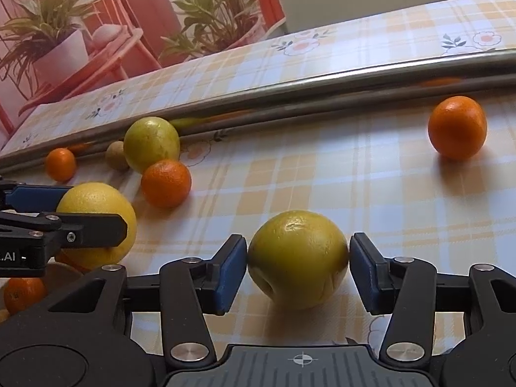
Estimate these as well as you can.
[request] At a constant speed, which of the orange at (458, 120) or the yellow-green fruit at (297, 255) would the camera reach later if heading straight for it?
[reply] the orange
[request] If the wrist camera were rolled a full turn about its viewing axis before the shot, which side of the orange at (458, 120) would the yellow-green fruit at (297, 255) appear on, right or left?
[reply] left
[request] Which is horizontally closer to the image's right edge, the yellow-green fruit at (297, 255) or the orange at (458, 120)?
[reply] the orange
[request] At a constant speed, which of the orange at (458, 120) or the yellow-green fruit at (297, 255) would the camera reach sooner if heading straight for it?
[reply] the yellow-green fruit
